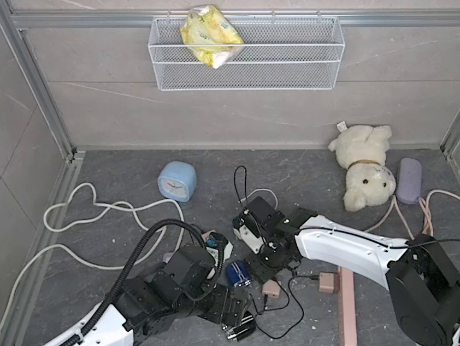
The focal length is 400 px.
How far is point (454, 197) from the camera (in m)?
1.10
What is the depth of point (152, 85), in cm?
95.2
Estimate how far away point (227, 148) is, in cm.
124.7
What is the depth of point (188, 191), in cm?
105.9
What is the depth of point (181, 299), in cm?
61.3
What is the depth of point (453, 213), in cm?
108.9
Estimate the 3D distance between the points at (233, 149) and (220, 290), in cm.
62.6
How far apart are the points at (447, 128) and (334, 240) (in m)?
0.83
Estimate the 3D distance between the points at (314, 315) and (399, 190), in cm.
43.5
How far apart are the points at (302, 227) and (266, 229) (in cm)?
9.3
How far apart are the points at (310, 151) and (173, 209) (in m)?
0.46
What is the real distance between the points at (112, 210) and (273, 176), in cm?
46.0
